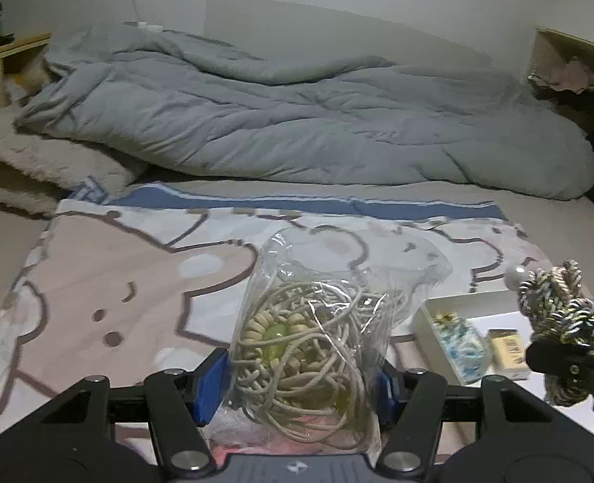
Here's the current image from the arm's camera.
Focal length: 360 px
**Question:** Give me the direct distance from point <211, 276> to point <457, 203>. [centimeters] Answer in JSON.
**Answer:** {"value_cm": 64.0}

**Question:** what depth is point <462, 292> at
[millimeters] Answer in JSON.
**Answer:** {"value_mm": 550}

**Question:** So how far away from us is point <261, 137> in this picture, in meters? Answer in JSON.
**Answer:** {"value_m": 0.779}

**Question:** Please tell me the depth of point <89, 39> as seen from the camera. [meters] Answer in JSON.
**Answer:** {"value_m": 0.737}

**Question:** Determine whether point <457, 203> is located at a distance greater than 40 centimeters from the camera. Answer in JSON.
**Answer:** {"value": true}

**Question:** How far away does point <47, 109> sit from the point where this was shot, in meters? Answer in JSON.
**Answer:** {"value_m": 0.520}

